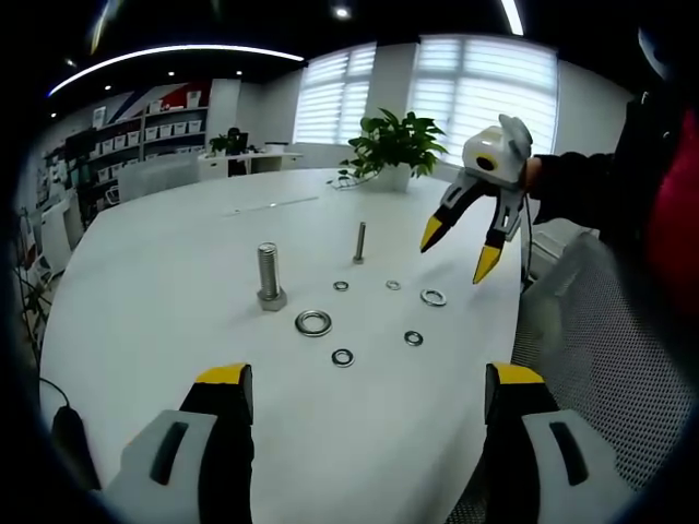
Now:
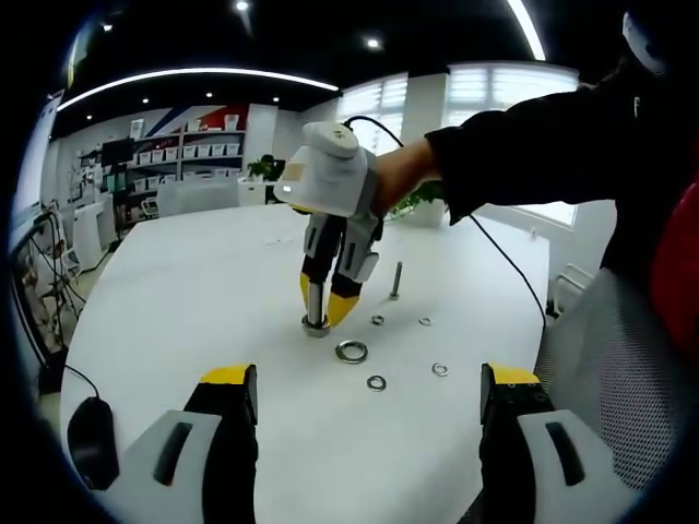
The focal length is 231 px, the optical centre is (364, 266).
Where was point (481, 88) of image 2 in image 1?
[452, 58]
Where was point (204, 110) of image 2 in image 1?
[166, 90]
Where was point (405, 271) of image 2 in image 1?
[367, 233]
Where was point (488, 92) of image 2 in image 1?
[460, 62]
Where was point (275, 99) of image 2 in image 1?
[238, 73]
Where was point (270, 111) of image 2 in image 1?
[233, 85]
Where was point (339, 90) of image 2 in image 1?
[304, 60]
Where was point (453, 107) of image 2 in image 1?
[422, 75]
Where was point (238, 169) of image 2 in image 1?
[201, 146]
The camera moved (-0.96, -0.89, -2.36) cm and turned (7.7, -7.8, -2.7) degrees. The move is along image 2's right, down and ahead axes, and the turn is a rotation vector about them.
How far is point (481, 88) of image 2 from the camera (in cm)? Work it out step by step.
In image 1: (452, 58)
Lens distortion: too large to triangulate
Depth ≈ 189.2 cm
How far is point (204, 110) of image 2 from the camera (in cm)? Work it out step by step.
In image 1: (166, 90)
Lens distortion: too large to triangulate
Depth ≈ 316.2 cm
